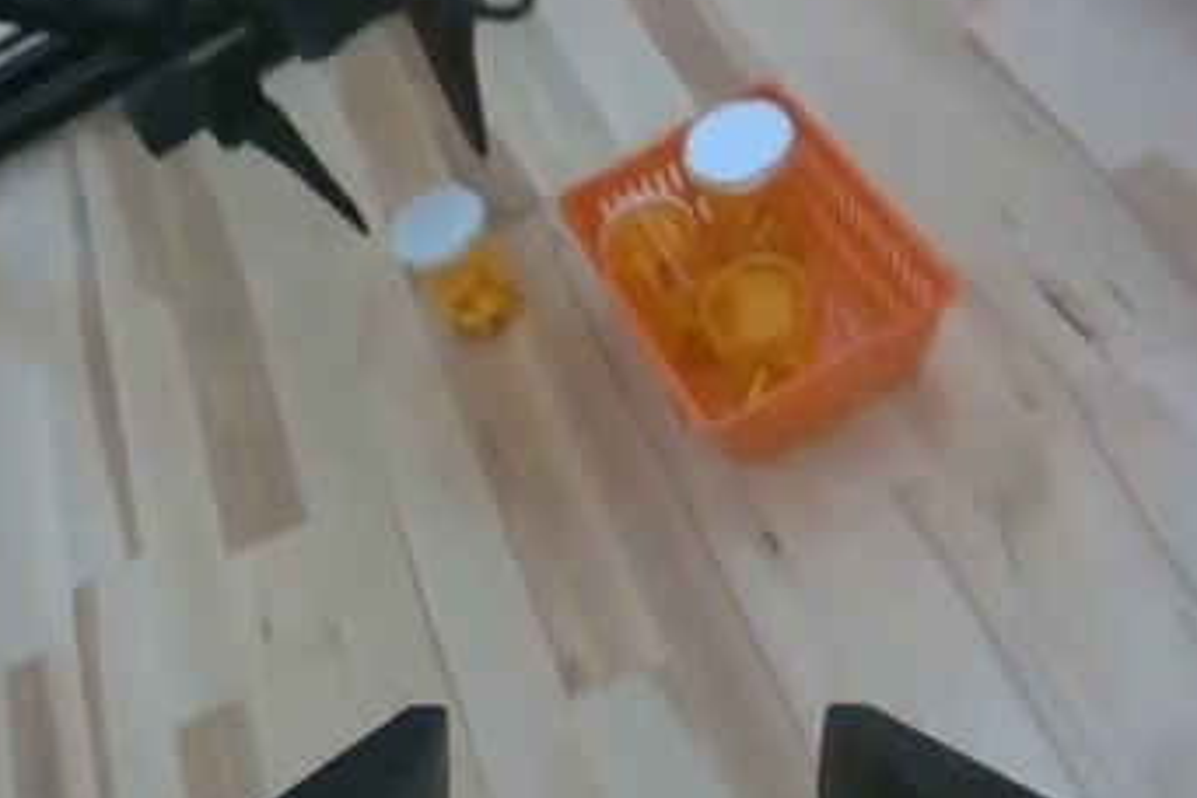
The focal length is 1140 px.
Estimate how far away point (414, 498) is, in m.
0.535
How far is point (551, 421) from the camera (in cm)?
52.9
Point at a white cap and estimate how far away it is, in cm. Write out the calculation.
Location: (740, 145)
Endpoints: (691, 170), (788, 121)
Span in pixels = √((788 - 691)² + (170 - 121)²) = 109 px
Actual span ≈ 4.4 cm
Depth = focal length × actual span / span in pixels = 1140 × 4.4 / 109 = 46.0 cm
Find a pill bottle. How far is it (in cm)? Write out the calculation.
Location: (442, 246)
Endpoints: (419, 196), (504, 328)
Span in pixels = √((504 - 419)² + (328 - 196)²) = 157 px
Actual span ≈ 7.5 cm
Depth = focal length × actual span / span in pixels = 1140 × 7.5 / 157 = 54.5 cm
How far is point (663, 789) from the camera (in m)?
0.435
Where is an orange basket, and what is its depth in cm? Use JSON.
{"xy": [887, 285], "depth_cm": 47.6}
